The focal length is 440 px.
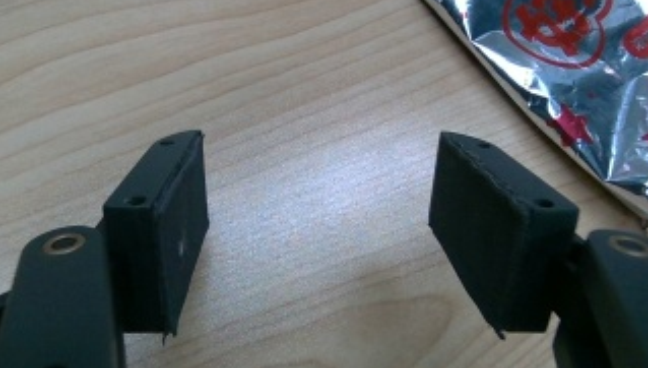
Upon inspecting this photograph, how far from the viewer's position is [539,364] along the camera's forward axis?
120 millimetres

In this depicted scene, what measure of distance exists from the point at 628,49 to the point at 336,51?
0.349ft

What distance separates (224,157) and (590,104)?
0.122 meters

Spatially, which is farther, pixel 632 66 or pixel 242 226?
pixel 632 66

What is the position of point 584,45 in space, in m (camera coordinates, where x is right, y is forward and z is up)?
(0.094, 0.164, 0.050)

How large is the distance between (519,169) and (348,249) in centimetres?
5.2

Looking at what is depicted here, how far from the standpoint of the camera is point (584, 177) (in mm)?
152

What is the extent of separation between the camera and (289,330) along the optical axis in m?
0.111

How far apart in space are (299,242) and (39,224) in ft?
0.224

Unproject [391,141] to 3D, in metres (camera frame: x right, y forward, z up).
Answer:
(0.021, 0.143, 0.014)

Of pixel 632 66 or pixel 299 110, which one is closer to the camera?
pixel 299 110

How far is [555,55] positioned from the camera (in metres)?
0.161

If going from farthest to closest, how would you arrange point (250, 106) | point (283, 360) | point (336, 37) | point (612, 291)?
point (336, 37) > point (250, 106) > point (283, 360) > point (612, 291)

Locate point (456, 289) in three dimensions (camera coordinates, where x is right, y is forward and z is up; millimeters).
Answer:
(36, 125, -29)

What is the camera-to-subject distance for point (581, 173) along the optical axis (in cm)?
15.3

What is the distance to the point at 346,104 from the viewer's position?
0.146 metres

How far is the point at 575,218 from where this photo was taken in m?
0.075

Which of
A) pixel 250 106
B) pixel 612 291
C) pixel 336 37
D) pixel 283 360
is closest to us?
pixel 612 291

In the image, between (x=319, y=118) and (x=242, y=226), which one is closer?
(x=242, y=226)

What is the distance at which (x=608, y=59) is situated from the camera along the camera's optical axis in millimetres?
163

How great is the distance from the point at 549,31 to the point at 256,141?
11.5 cm

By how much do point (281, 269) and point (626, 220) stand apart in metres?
0.113

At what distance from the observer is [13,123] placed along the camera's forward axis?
11.9 cm
